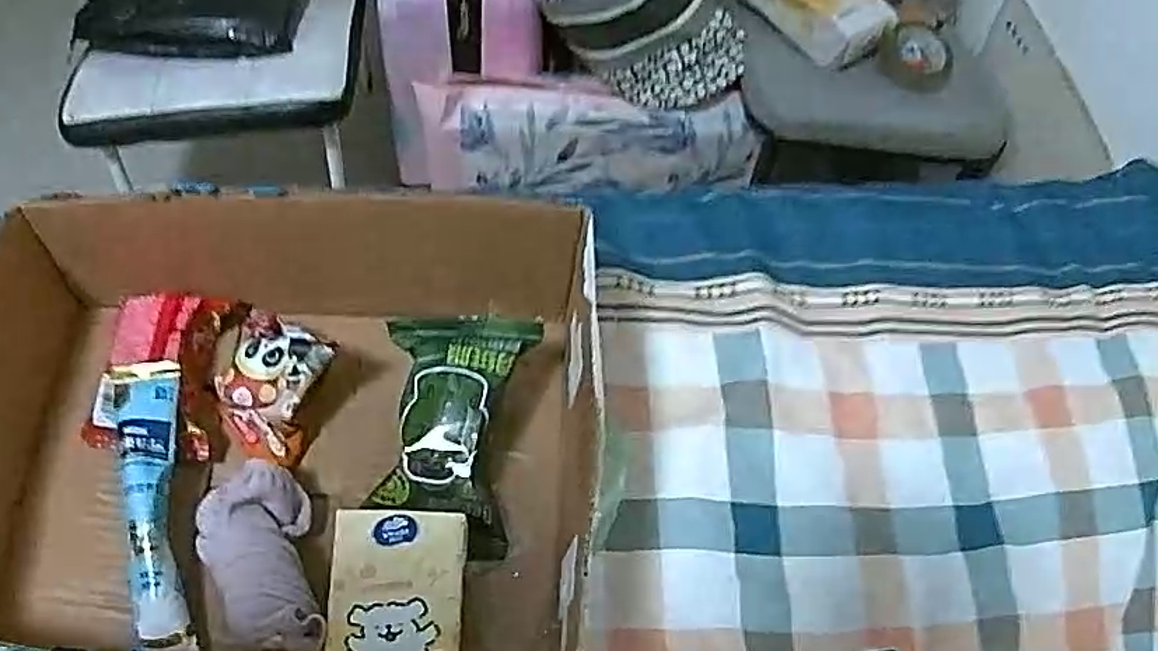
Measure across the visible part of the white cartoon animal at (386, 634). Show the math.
True size: about 4.2 cm
Endpoints: (346, 634), (438, 634)
Size in pixels = 438 - 346 = 92 px
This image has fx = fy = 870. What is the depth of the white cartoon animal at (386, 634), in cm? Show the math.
Depth = focal length * true size / size in pixels = 870 * 4.2 / 92 = 39.7 cm
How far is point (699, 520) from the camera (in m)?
0.453
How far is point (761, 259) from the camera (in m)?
0.532
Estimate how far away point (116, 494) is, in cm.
46.6
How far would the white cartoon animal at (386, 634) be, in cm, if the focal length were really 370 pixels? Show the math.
Depth = focal length * true size / size in pixels = 370 * 4.2 / 92 = 16.9 cm
